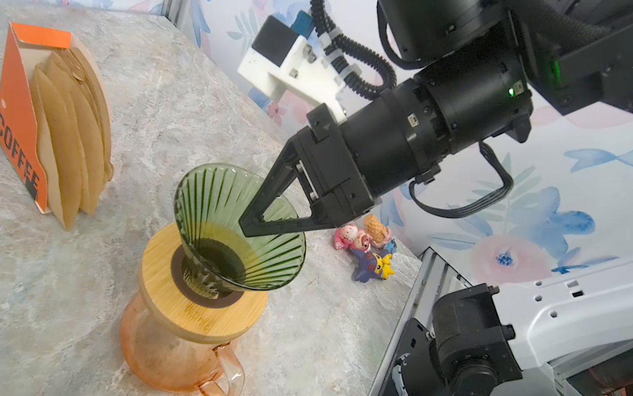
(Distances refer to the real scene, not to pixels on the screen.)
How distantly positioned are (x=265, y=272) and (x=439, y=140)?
150 millimetres

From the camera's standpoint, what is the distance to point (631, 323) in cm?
29.4

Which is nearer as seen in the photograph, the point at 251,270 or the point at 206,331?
the point at 206,331

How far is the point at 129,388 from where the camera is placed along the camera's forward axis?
0.892 feet

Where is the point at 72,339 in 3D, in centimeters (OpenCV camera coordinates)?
(-20.1, 10.9, 27.3)

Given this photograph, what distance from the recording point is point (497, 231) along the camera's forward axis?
0.630 meters

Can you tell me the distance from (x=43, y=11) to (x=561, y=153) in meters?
0.828

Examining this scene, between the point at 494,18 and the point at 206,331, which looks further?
the point at 206,331

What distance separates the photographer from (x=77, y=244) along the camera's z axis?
1.077 feet

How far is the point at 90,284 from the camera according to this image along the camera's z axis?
31.0 cm

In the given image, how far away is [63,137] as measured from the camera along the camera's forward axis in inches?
11.91

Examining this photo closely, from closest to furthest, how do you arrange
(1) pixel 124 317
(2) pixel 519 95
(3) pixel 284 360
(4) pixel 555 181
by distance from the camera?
1. (2) pixel 519 95
2. (1) pixel 124 317
3. (3) pixel 284 360
4. (4) pixel 555 181

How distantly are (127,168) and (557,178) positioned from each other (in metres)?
0.628

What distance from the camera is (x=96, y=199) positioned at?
1.106 feet

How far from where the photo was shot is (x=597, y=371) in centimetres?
60.6

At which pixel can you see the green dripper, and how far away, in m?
(208, 199), 0.248 m

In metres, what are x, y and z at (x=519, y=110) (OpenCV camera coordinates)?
(0.117, -0.047, 0.211)

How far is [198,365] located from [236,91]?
1.774 ft
